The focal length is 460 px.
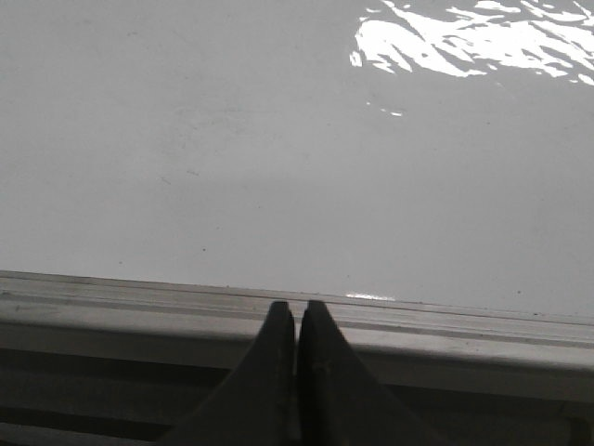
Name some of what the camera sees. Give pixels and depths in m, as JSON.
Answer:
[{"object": "ledge", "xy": [140, 310], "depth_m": 0.175}]

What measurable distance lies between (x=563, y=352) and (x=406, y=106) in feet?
0.36

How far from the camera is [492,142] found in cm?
18.1

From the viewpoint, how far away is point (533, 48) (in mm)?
188

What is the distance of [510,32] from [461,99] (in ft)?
0.12

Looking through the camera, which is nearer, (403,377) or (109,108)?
(403,377)

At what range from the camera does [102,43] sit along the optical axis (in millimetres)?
199

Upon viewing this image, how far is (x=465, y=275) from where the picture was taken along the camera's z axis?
174 millimetres

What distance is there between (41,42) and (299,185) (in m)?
0.13

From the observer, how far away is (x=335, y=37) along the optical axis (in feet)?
0.63

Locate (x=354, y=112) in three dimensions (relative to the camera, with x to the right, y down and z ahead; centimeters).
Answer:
(2.3, -3.7, 18.7)

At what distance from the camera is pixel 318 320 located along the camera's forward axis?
3.93 inches

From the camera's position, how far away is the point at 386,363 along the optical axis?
0.17m

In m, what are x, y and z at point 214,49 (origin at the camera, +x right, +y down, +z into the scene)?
(-0.035, -0.066, 0.196)

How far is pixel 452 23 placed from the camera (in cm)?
19.2

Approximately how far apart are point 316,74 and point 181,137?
0.203 feet

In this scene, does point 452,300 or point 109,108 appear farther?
point 109,108
